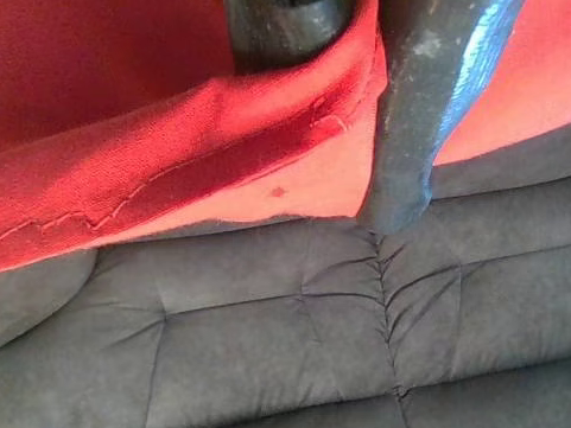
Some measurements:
**Question:** Is the point at (115, 235) in front of the point at (116, 285), as seen from the camera?
a) No b) Yes
**Answer:** b)

**Question:** How far from the camera would you say the point at (376, 132) is?
a) 22mm b) 65mm c) 38mm
**Answer:** b)

**Question:** Is the point at (366, 352) at a shallower depth than the point at (285, 76)?
a) No b) Yes
**Answer:** a)

**Question:** camera to the point at (97, 211) distance pls
a) 36mm b) 118mm c) 65mm
**Answer:** c)

**Question:** I'm wondering how far the point at (366, 352) is from the point at (97, 211).
a) 802mm b) 516mm
**Answer:** a)

